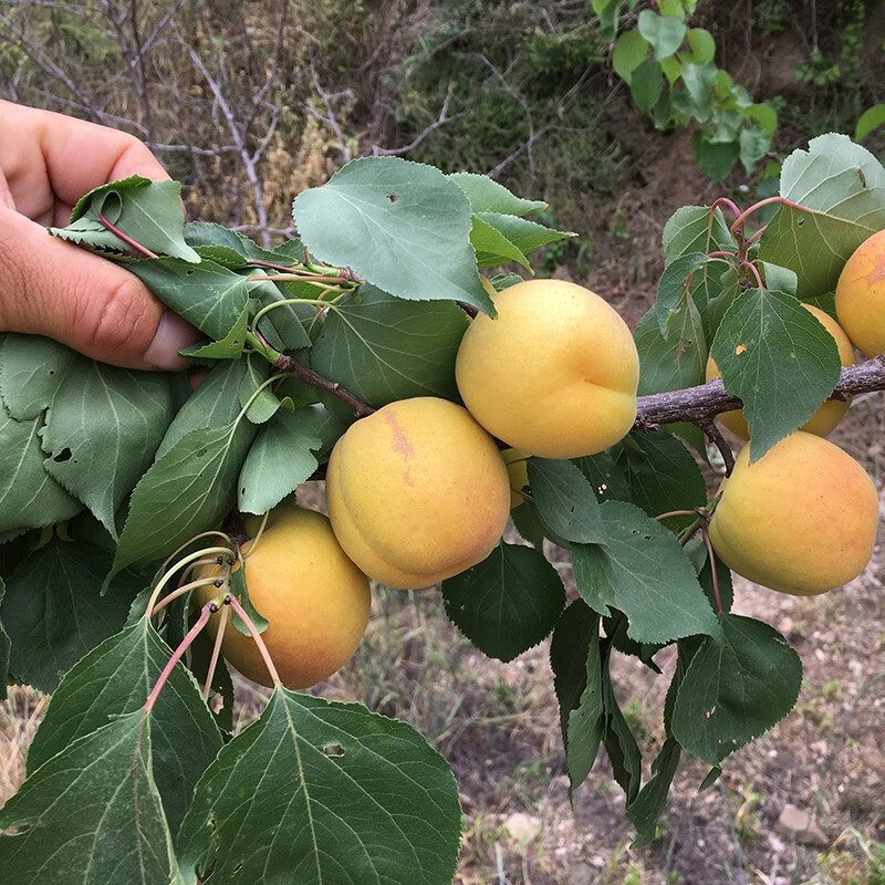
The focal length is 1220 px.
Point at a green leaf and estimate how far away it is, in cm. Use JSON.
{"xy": [127, 694], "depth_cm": 31.3}
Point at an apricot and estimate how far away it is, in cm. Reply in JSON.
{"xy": [416, 492], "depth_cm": 31.1}
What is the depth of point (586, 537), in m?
0.34
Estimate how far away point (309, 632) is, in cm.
32.9
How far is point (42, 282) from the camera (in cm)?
33.6
